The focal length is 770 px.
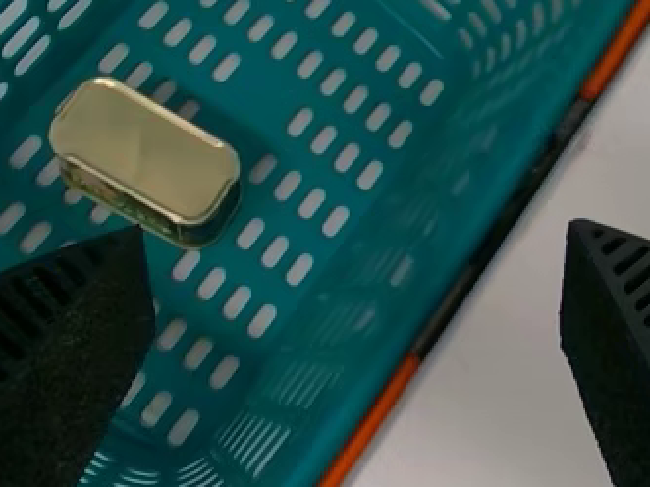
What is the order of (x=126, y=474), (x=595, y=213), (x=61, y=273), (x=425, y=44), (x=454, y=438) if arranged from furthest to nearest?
1. (x=425, y=44)
2. (x=126, y=474)
3. (x=595, y=213)
4. (x=454, y=438)
5. (x=61, y=273)

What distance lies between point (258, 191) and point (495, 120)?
0.178 m

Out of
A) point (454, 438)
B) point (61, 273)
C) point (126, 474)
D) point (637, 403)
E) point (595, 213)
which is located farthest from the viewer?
point (126, 474)

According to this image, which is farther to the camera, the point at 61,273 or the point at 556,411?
the point at 556,411

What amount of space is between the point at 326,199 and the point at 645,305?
1.210 ft

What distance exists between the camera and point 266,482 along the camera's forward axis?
258 mm

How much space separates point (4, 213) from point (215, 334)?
0.437ft

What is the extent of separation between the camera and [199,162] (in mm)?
411

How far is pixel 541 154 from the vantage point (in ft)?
0.880

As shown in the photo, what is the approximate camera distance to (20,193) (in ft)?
1.460

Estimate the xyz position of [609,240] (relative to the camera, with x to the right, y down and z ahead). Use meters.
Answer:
(0.045, 0.000, 0.118)

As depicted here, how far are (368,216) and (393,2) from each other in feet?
0.474

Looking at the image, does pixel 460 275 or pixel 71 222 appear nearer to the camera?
pixel 460 275

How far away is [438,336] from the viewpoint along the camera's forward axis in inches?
9.58

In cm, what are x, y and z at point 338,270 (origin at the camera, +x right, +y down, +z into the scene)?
(0.9, 1.5, 43.5)

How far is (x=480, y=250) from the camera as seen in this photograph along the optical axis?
257 millimetres

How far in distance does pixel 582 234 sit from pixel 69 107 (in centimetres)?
34.1

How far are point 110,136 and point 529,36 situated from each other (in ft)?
0.734

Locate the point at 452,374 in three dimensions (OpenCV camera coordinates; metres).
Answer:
(0.039, 0.040, 0.231)

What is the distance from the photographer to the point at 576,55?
0.289 meters

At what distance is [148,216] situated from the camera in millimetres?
426

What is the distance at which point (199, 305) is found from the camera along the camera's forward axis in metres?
0.446

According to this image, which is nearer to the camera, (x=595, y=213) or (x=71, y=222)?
(x=595, y=213)
